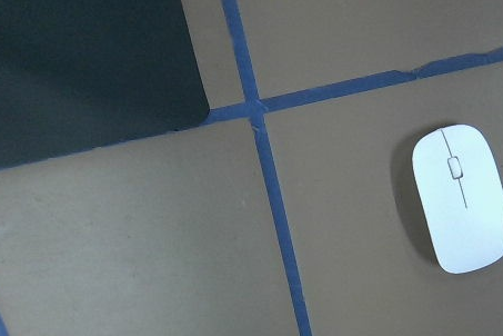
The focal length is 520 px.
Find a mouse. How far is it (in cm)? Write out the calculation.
Position in the image: (456, 175)
Opposite edges: (443, 128), (482, 268)
Size in pixels = √((482 - 443)² + (268 - 128)²) = 145 px
Physical size ≈ 10.3 cm
Distance = focal length × physical size / size in pixels = 520 × 10.3 / 145 = 36.9 cm
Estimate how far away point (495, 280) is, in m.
0.380
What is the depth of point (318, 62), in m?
0.333
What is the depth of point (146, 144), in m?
0.343
